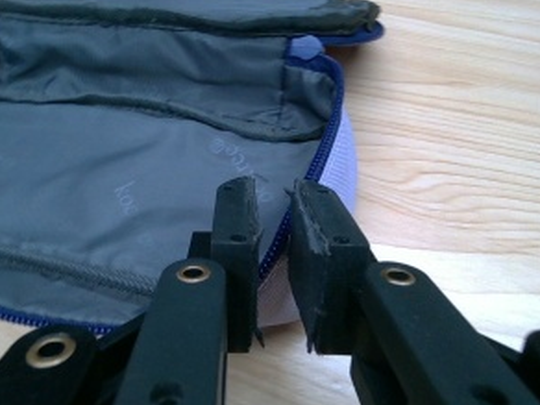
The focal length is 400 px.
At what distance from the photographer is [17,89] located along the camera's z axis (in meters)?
0.209

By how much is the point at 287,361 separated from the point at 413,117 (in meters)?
0.131

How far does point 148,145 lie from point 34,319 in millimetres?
90

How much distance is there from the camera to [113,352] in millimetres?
64

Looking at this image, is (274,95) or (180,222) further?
(274,95)

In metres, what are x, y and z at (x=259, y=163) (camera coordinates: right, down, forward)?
(-0.005, -0.016, 0.169)

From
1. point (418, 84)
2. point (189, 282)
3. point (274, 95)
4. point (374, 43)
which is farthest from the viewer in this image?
point (374, 43)

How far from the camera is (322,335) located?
8.2cm

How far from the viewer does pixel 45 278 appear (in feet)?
0.460

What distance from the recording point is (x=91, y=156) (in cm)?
17.8

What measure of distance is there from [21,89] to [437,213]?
218 millimetres

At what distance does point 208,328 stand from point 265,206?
8.8 centimetres

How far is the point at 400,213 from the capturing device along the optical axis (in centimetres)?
16.4

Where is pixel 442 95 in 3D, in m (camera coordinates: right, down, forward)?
(0.087, -0.054, 0.209)

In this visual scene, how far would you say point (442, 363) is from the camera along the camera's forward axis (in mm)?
55

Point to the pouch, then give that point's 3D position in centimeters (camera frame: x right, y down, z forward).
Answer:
[78, 191], at (-8.2, -0.5, 16.6)

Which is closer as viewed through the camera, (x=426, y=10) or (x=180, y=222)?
(x=180, y=222)

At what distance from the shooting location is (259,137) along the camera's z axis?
18.0 cm
